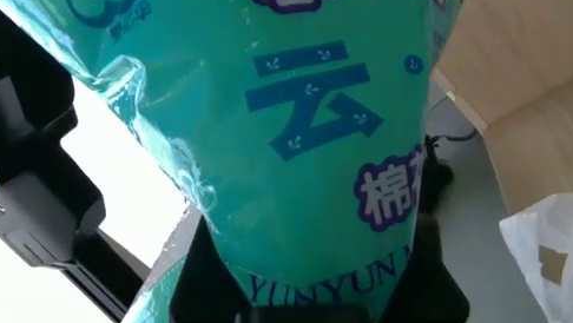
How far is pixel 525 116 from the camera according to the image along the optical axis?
73.8 centimetres

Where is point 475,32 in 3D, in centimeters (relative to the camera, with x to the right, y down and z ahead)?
(33.1, -22.7, 68.2)

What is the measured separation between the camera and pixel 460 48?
2.313 feet

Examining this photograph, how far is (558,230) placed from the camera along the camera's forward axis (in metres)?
0.44

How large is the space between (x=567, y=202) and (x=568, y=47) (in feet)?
1.13

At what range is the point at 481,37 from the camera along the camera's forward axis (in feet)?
2.24

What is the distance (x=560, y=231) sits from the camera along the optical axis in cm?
43.5

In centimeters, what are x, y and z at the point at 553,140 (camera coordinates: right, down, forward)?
(43.4, -3.5, 65.1)

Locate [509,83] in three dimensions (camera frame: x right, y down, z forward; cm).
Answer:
(40.4, -14.3, 71.5)

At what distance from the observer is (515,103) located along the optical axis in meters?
0.73

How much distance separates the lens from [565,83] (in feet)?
2.26

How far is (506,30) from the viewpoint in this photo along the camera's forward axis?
0.67 meters

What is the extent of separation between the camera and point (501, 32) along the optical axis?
0.67 m
